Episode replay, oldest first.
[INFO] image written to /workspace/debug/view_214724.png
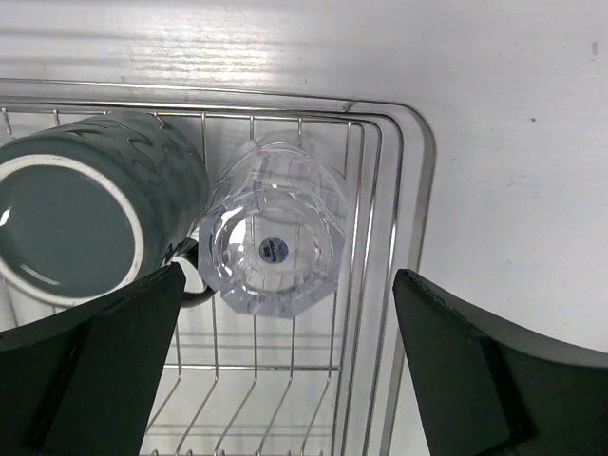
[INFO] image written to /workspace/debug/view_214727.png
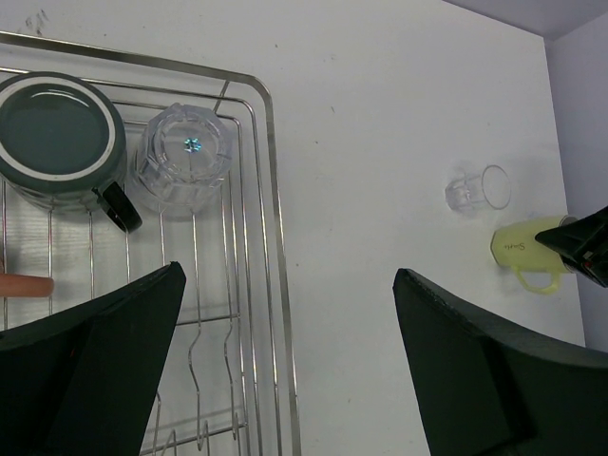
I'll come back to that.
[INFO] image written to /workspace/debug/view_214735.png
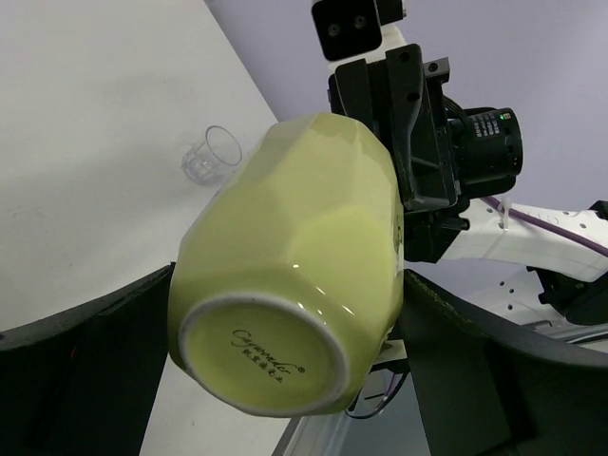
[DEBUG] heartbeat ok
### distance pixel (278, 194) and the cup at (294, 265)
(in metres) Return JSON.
{"value_m": 0.027}

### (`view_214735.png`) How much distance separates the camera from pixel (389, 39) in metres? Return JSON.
{"value_m": 0.251}

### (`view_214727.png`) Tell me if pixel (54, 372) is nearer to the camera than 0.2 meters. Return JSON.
{"value": true}

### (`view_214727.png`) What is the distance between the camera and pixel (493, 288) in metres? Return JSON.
{"value_m": 0.597}

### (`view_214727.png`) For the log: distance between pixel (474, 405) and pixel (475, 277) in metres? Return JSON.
{"value_m": 0.550}

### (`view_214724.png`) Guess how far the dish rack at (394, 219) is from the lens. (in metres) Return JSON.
{"value_m": 0.282}

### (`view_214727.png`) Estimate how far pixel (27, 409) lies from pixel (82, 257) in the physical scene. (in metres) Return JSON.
{"value_m": 0.313}

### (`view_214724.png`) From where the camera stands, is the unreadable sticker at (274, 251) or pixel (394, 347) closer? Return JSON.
{"value": "unreadable sticker at (274, 251)"}

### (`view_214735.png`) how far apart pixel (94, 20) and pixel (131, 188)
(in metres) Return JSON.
{"value_m": 0.261}

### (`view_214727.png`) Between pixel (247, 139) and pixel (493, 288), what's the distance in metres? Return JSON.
{"value_m": 0.454}

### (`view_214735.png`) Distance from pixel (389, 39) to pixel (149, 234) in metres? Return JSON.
{"value_m": 0.345}

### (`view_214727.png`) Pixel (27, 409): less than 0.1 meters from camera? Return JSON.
{"value": true}

